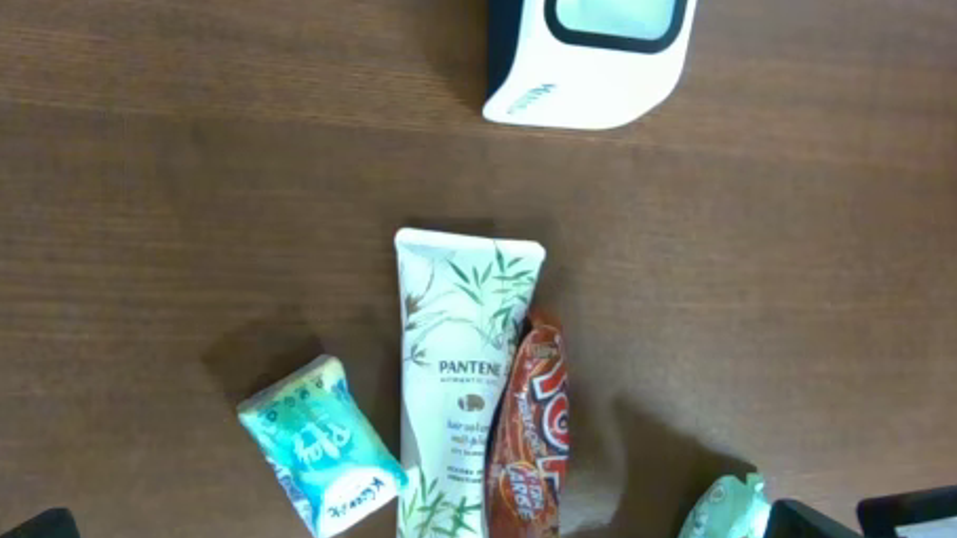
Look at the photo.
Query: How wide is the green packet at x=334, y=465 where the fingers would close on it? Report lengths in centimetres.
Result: I'd say 4.9 centimetres.
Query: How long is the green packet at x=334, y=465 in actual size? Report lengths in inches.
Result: Best guess, 2.9 inches.
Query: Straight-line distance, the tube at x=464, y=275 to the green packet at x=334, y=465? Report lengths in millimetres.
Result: Estimated: 110 millimetres.
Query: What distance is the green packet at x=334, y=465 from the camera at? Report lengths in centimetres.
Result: About 31.0 centimetres from the camera.
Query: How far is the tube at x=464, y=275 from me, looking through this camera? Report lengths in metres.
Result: Close to 0.339 metres.
